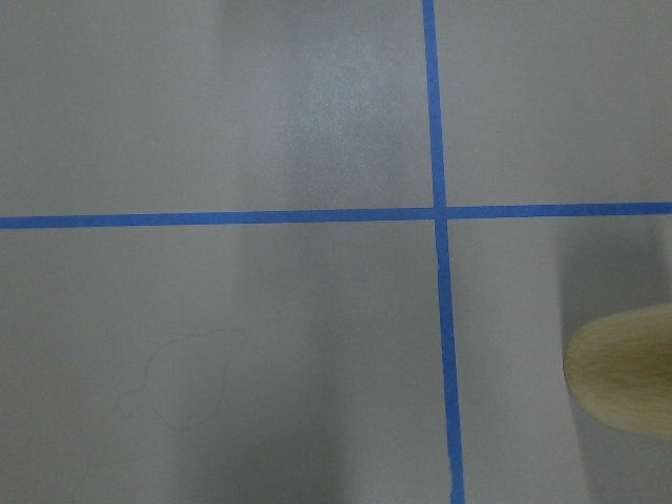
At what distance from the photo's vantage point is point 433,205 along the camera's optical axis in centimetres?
38.5

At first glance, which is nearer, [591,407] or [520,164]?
[591,407]

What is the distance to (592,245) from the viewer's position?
0.373 metres

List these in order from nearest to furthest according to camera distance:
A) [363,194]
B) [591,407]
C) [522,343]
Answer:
[591,407] < [522,343] < [363,194]

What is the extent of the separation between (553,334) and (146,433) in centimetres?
30.7

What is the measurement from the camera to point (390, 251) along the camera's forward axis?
37.8cm

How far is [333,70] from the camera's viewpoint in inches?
16.34

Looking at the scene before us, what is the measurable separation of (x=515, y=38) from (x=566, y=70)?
52 mm

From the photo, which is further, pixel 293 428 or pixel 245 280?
pixel 245 280

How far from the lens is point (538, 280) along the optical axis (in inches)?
14.51

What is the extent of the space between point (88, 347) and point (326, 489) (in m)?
0.206

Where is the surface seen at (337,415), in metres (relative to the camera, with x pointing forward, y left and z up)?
(0.352, 0.000, -0.119)

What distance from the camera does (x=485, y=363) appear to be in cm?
35.6

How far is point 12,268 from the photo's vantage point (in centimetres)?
38.4

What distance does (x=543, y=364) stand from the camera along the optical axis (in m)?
0.355

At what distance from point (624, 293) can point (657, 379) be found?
13.6cm

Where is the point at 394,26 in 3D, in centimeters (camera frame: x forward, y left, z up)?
(42.3, -5.0, 19.5)

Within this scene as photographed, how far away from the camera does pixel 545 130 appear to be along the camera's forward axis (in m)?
0.396

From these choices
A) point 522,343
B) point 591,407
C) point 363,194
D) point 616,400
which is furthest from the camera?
point 363,194

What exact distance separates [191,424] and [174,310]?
0.085m

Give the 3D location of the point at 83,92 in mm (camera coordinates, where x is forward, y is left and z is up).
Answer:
(418, 219, 136)

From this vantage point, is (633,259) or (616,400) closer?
(616,400)

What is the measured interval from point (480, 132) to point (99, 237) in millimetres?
319
